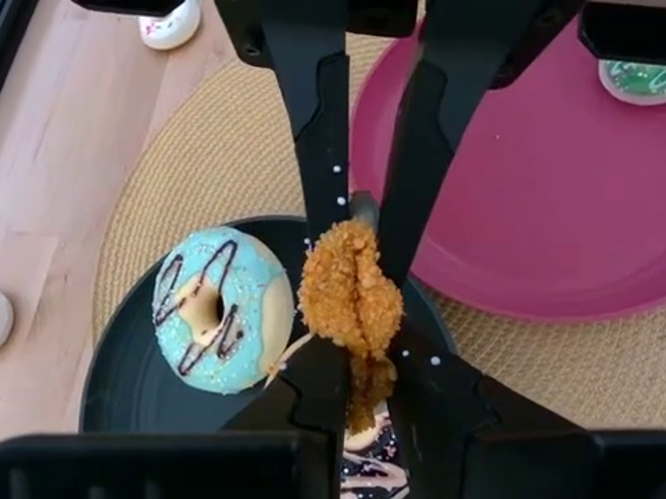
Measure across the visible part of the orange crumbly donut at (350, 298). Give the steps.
Physical span ≈ 3.6 cm
Opposite edges: (324, 234), (388, 398)
Apparent span = √((388 - 324)² + (398 - 234)²) = 176 px
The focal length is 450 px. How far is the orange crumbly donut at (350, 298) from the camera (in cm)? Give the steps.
Distance from the camera = focal length · physical span / apparent span = 450 · 3.6 / 176 = 9.2 cm
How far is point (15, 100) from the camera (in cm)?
37.2
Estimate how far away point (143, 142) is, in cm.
32.4
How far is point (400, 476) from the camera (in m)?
0.184
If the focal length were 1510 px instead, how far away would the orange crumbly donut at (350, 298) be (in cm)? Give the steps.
Distance from the camera = focal length · physical span / apparent span = 1510 · 3.6 / 176 = 30.9 cm
